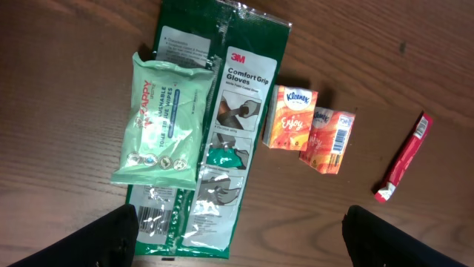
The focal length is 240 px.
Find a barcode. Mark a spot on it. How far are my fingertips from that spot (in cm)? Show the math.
Where the fingertips would meet: at (236, 219), depth ≈ 9.5 cm
Barcode: at (153, 217), depth ≈ 27.4 cm
Ahead = object depth - fingertip depth = 27.4 - 9.5 = 17.9 cm
Right of the fingertips ≈ -9.7 cm
Down from the fingertips ≈ 6.2 cm
Distance = √(ahead² + right² + down²) = √(17.9² + (-9.7)² + 6.2²) = 21.3 cm
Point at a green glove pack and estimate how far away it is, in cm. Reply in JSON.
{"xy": [224, 38], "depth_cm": 25.5}
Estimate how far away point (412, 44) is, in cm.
34.3
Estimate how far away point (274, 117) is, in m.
0.273
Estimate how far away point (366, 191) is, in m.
0.379
